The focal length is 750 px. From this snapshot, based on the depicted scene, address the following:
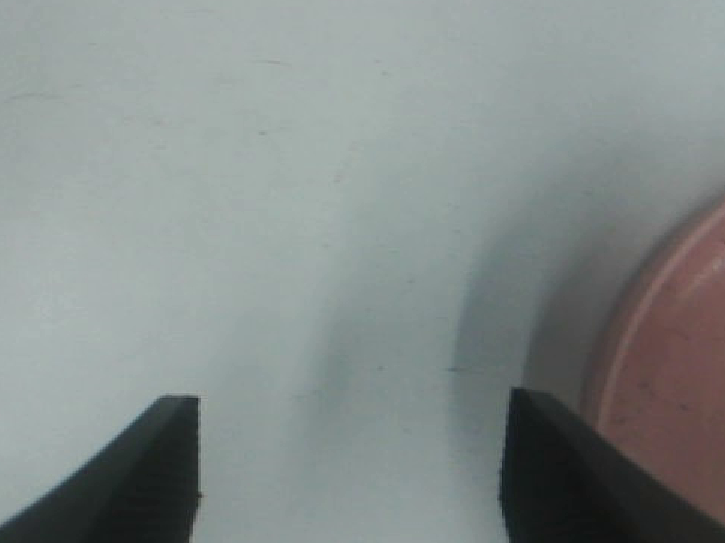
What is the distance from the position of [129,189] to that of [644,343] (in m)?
0.174

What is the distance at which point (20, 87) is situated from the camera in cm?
23.3

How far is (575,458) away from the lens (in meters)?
0.095

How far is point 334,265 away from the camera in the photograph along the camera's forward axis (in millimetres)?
246

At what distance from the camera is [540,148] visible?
10.17 inches

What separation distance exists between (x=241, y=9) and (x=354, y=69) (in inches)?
1.63

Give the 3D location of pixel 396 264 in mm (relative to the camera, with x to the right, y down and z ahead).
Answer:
(11, -3, 249)

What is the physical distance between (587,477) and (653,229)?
0.631 ft

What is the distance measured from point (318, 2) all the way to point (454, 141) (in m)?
0.065

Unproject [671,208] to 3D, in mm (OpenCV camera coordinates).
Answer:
(108, -22, 264)

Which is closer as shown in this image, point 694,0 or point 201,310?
point 201,310

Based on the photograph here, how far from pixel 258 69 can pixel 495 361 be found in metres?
0.125

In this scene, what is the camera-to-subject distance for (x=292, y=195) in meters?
0.244

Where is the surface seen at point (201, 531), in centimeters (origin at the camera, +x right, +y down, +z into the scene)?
(-5.0, 8.1, 23.6)

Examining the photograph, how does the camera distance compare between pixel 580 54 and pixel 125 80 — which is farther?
pixel 580 54

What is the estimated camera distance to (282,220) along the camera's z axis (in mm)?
244

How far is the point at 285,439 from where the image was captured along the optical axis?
241mm

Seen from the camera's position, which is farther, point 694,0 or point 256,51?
point 694,0

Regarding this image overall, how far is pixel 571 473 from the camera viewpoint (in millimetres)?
92

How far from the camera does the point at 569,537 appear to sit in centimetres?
9.4

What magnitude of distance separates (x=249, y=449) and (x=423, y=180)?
0.344ft
